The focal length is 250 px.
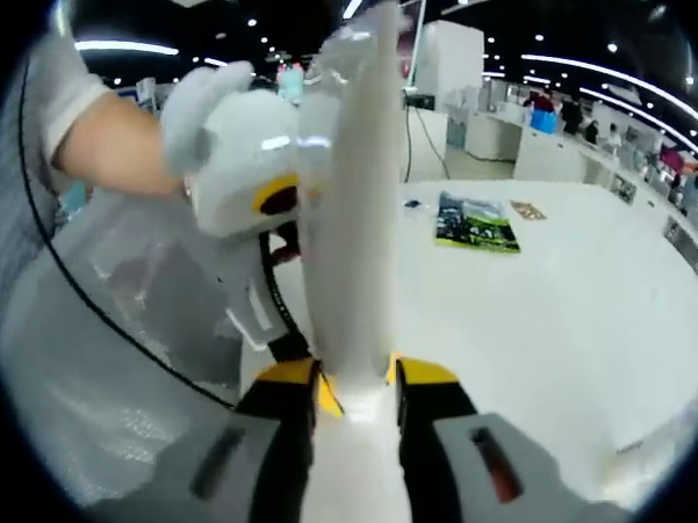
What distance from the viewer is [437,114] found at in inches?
61.10

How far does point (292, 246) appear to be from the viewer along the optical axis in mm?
157

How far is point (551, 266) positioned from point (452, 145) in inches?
159.43

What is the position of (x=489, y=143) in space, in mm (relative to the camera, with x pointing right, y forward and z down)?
(1981, 2706, -1656)

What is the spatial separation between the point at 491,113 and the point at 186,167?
3.798m

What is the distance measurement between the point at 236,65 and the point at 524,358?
277 millimetres

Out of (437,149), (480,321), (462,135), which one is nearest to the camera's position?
(480,321)

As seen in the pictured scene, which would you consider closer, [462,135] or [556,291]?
[556,291]

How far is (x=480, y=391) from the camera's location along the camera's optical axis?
146mm

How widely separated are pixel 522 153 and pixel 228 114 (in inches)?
120.44

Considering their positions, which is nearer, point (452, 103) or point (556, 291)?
point (556, 291)

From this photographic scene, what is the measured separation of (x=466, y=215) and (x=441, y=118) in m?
1.718

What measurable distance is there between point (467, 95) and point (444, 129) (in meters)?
2.192

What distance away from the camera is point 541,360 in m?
0.151

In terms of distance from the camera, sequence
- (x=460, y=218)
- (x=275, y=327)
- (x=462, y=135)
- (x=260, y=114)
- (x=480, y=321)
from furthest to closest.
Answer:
1. (x=462, y=135)
2. (x=460, y=218)
3. (x=480, y=321)
4. (x=275, y=327)
5. (x=260, y=114)

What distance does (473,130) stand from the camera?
2.829 m

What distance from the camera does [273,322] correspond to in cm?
13.0

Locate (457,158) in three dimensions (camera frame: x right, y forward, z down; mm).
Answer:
(1508, 2931, -1436)

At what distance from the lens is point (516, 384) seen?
0.465 ft

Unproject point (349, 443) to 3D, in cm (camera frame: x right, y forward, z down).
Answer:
(-0.1, 12.9, 12.3)

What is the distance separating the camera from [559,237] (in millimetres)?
285

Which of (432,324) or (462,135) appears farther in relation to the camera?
(462,135)

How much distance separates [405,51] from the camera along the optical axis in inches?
14.25
